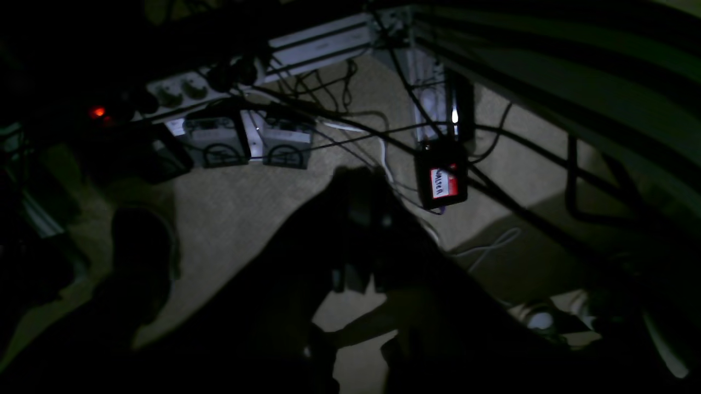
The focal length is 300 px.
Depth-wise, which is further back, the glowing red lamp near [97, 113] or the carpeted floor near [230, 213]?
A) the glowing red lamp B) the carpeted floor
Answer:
B
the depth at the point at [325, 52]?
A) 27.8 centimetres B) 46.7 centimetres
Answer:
B
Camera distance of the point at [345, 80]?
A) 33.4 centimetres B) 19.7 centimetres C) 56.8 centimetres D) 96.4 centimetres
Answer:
C
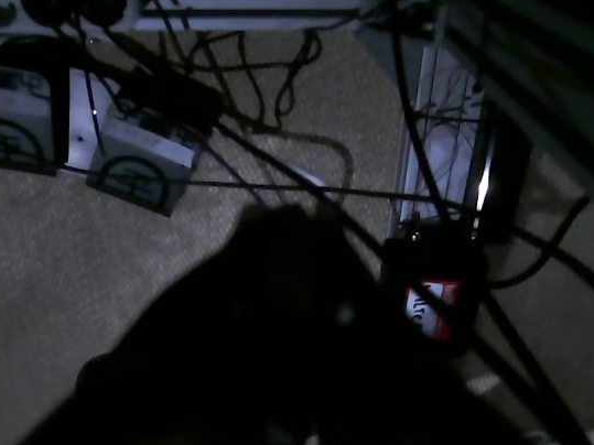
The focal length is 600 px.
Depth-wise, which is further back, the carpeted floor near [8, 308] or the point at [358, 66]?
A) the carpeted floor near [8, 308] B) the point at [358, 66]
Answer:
A
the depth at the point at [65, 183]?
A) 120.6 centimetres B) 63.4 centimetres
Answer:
B
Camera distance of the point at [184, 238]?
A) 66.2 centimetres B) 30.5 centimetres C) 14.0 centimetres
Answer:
A
